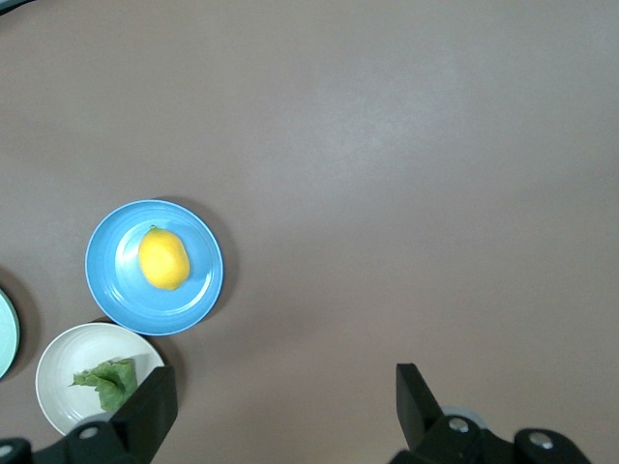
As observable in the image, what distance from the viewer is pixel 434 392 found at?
0.581 meters

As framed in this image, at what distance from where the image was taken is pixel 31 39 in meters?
0.525

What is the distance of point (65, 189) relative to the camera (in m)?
0.549

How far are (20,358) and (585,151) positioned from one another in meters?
0.909

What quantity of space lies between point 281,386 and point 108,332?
27.5cm

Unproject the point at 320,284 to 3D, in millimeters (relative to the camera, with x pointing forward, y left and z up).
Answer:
(563, -13, -77)

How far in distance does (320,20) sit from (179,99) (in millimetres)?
228

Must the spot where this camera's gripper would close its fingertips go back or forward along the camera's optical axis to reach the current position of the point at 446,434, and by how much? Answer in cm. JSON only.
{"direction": "back", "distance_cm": 6.3}

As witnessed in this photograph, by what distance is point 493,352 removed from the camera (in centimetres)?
57.3

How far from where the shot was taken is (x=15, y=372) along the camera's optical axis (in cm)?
58.3

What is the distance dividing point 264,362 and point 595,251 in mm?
526

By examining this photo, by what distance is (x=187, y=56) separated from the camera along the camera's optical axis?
20.72 inches

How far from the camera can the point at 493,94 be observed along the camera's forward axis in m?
0.529

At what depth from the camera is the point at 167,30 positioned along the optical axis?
52.2 cm

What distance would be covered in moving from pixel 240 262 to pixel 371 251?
0.644ft

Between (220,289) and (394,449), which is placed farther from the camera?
(394,449)

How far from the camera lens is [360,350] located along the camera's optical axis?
574mm

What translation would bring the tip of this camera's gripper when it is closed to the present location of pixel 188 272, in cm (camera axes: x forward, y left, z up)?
(35.9, 16.2, 0.6)

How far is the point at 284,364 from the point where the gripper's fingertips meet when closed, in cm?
43.9

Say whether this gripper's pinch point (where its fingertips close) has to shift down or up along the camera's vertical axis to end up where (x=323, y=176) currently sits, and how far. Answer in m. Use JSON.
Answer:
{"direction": "up", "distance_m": 0.143}

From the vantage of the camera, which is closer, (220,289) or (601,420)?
(220,289)

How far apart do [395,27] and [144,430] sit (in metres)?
0.560

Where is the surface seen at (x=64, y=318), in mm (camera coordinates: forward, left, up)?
(572, 382, -131)

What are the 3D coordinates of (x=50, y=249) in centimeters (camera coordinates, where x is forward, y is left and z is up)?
(56.0, 39.4, -2.5)
